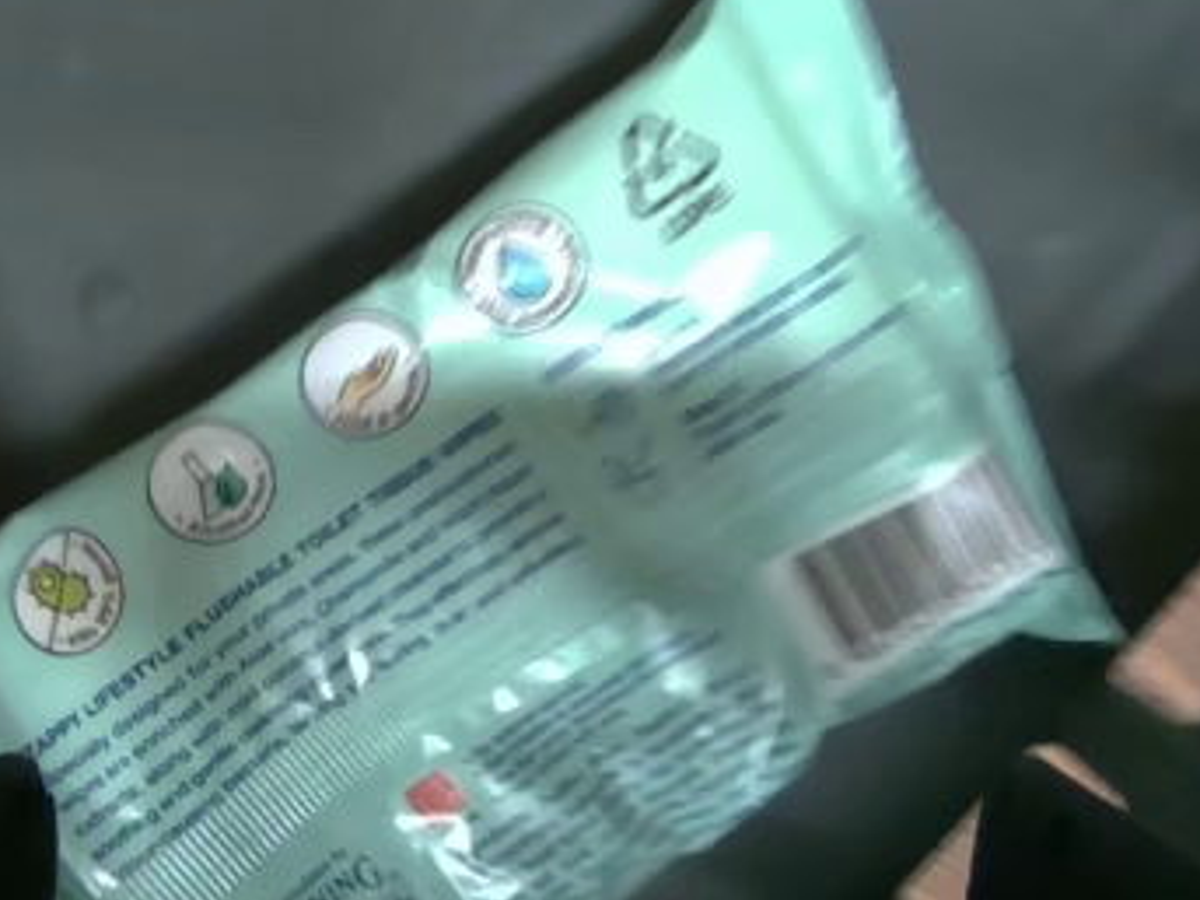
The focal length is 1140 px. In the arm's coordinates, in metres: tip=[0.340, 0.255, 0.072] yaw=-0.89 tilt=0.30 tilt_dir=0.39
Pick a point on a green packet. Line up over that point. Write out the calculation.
Green packet: pixel (446, 625)
Where the gripper would land: (462, 693)
Error right in the picture ≈ -0.001 m
Error up in the picture ≈ 0.007 m
Picture right, in the arm's axes = (cos(yaw), sin(yaw)) = (cos(-0.89), sin(-0.89)) = (0.629, -0.777)
Picture up, in the arm's axes = (-sin(yaw), cos(yaw)) = (0.777, 0.629)
Move = error right · picture right + error up · picture up = -0.001 · (0.629, -0.777) + 0.007 · (0.777, 0.629) = (0.005, 0.005) m
New position = tip + move = (0.340, 0.255) + (0.005, 0.005) = (0.345, 0.260) m
Distance to move = √(0.005² + 0.005²) = 0.007 m
Already lined up (within 0.02 m)? 0.007 < 0.02, so yes
